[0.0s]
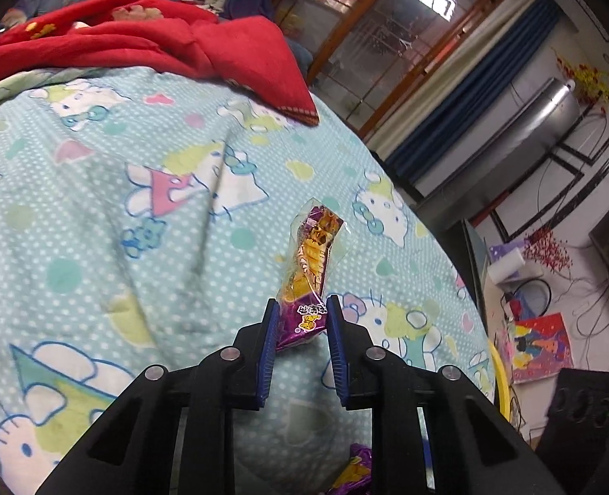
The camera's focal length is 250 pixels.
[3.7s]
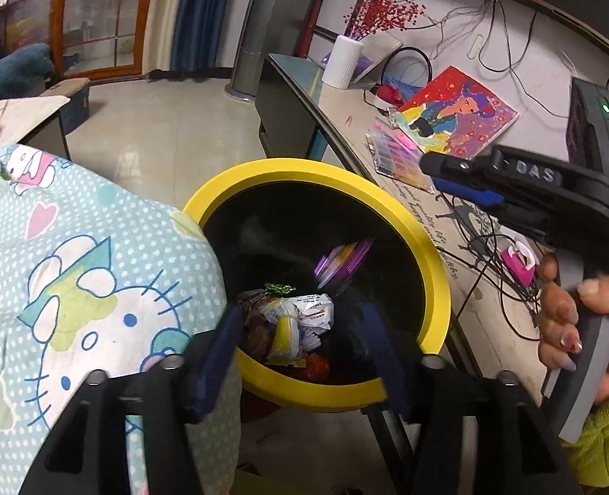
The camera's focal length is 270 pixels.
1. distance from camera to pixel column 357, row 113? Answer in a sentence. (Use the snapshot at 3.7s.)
The z-distance from the camera to pixel column 357, row 113 is 729mm.
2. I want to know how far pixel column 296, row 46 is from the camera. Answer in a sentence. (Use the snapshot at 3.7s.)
Looking through the camera, pixel column 296, row 46 is about 1425mm away.
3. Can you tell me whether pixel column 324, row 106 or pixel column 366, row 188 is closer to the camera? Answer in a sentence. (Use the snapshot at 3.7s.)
Weighing pixel column 324, row 106 against pixel column 366, row 188 for camera distance, the nearer is pixel column 366, row 188.
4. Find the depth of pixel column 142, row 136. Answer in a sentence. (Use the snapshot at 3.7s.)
From the look of it, pixel column 142, row 136 is 1075mm from the camera.
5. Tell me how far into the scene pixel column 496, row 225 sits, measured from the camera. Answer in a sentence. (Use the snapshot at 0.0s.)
The camera sees pixel column 496, row 225 at a depth of 1476mm.
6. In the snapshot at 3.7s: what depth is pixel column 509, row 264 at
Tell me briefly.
Pixel column 509, row 264 sits 472mm from the camera.
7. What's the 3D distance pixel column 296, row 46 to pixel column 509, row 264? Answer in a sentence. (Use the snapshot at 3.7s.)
As the crow flies, pixel column 296, row 46 to pixel column 509, row 264 is 1727mm.
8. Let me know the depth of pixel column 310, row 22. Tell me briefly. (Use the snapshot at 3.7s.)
Measured from the camera, pixel column 310, row 22 is 1304mm away.
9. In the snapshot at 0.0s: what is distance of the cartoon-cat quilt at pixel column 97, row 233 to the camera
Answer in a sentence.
Seen from the camera, the cartoon-cat quilt at pixel column 97, row 233 lies at a depth of 91mm.
